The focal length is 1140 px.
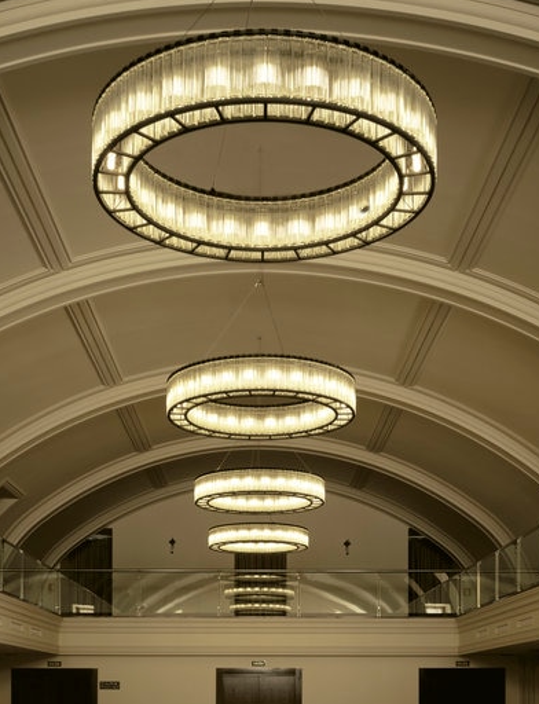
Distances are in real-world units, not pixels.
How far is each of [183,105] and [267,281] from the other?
8708mm

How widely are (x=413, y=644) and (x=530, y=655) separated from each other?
2457mm

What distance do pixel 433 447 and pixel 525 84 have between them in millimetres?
13292

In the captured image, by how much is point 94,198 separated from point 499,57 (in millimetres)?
5355

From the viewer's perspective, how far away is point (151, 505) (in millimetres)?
29145

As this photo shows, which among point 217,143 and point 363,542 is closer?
point 217,143

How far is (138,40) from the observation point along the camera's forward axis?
827 centimetres

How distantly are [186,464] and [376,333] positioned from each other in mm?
11421

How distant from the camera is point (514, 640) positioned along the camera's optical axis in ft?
59.6

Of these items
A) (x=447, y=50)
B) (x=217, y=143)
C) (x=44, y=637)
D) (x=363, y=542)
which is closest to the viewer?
(x=447, y=50)

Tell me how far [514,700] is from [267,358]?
14463 millimetres

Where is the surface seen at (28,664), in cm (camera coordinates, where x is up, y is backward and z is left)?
(-659, -2413, 508)

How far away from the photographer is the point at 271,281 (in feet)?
50.1

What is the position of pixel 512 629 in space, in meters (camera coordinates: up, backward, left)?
(-4.43, -18.41, -3.88)

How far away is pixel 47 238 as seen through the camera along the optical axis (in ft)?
42.7

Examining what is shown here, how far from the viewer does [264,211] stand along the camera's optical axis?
9.68 meters

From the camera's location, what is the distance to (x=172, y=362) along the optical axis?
18474 mm

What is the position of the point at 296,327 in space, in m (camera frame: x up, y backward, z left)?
(0.36, -17.02, -0.40)

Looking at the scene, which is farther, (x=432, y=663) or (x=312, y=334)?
(x=432, y=663)

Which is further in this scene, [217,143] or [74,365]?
[74,365]

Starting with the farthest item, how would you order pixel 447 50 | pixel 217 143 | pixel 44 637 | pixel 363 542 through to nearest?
pixel 363 542 > pixel 44 637 > pixel 217 143 > pixel 447 50

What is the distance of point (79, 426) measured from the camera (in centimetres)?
2119

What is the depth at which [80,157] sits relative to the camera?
11405 millimetres
